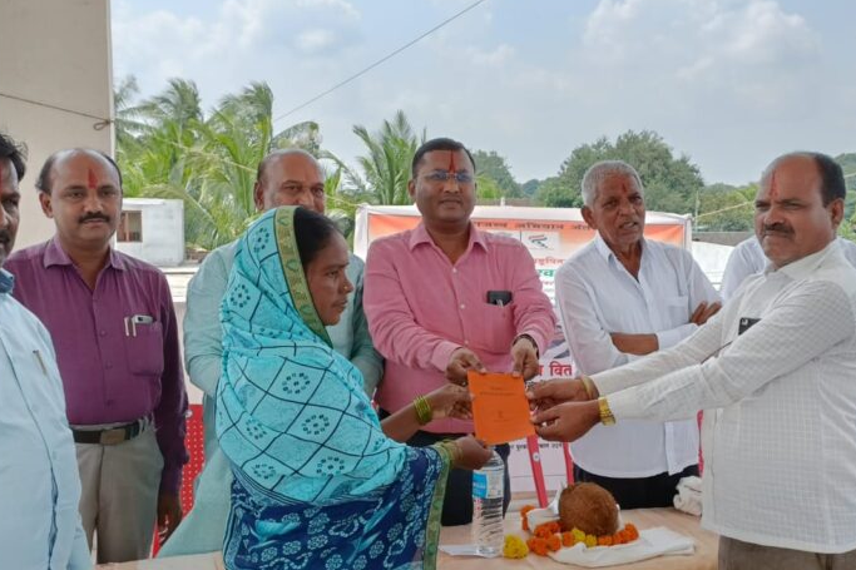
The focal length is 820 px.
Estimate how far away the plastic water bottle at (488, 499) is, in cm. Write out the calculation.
Opposite edges: (492, 452), (490, 558)
True size ≈ 35.7 cm
Apparent size = √((492 − 490)² + (558 − 452)²) = 106 px
Depth = focal length × true size / apparent size = 820 × 35.7 / 106 = 276.2 cm
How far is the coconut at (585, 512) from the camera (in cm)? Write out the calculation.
Opposite edges: (557, 509), (619, 509)
True size ≈ 21.5 cm
Apparent size = 619 − 557 = 62 px
Depth = focal length × true size / apparent size = 820 × 21.5 / 62 = 284.4 cm
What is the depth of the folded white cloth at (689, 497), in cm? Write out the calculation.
Opposite edges: (691, 476), (691, 516)
True size ≈ 15.8 cm
Apparent size = 516 − 476 = 40 px
Depth = focal length × true size / apparent size = 820 × 15.8 / 40 = 323.9 cm
